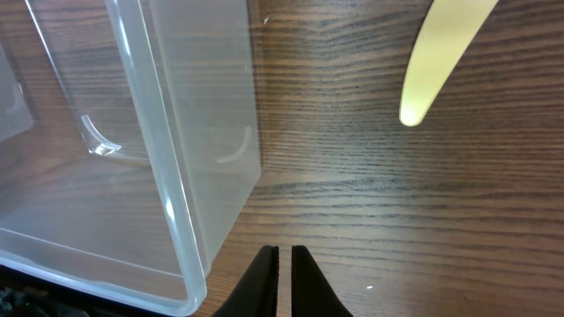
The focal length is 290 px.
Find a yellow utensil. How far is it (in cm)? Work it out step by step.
Pixel: (455, 18)
Edge pixels: (417, 40), (454, 65)
Size in the image = sqrt((454 - 417)**2 + (65 - 40)**2) = 45 px
Actual size ~ 2.1 cm
Distance from the camera = focal length * actual size / size in the image = 290 * 2.1 / 45 = 13.5 cm
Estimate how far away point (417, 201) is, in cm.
17.2
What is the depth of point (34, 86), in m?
0.233
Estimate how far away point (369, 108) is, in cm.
15.6
